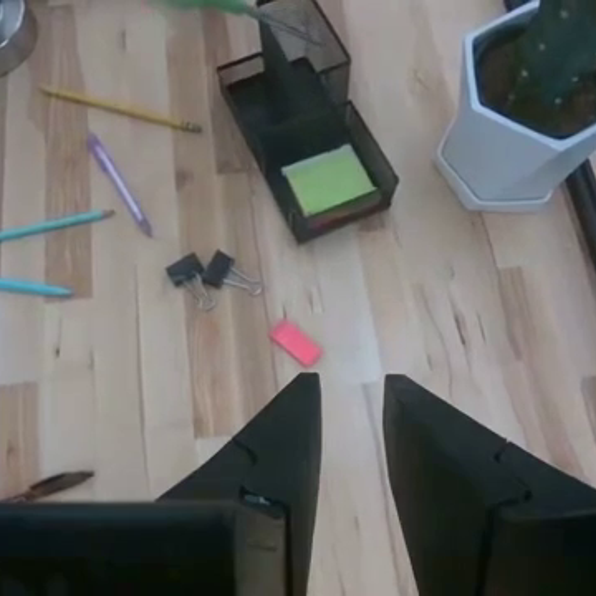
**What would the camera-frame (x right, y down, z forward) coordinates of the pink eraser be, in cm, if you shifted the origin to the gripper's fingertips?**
(-1.9, 1.6, 39.1)

